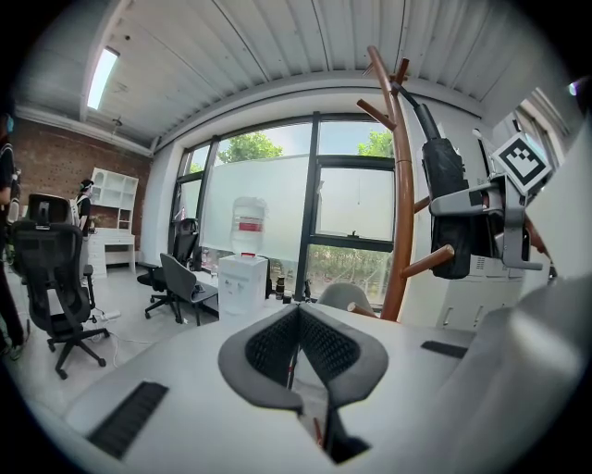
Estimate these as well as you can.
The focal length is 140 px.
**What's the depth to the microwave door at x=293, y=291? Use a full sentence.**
I can't spot any microwave door.

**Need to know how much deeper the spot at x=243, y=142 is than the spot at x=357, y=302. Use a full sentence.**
The spot at x=243, y=142 is farther from the camera than the spot at x=357, y=302 by 93 centimetres.

